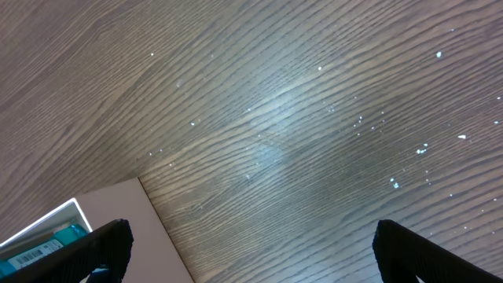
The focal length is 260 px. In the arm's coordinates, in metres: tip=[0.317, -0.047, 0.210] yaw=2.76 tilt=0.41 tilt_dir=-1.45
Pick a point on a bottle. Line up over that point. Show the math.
Bottle: at (74, 232)
Where the gripper would land: (287, 156)
Gap right in the picture ≈ -0.308 m
Gap up in the picture ≈ -0.120 m
Picture right, in the arm's axes = (cos(yaw), sin(yaw)) = (cos(2.76), sin(2.76)) = (-0.928, 0.372)
Picture up, in the arm's axes = (-sin(yaw), cos(yaw)) = (-0.372, -0.928)
Move = gap right × picture right + gap up × picture up = -0.308 × (-0.928, 0.372) + (-0.120) × (-0.372, -0.928) = (0.330, -0.003) m
Goal = tip + move = (0.317, -0.047) + (0.330, -0.003) = (0.647, -0.050) m
Length of the move = √(0.330² + (-0.003)²) = 0.330 m
Lined up to begin with (within 0.02 m)? 0.330 ≥ 0.02, so no
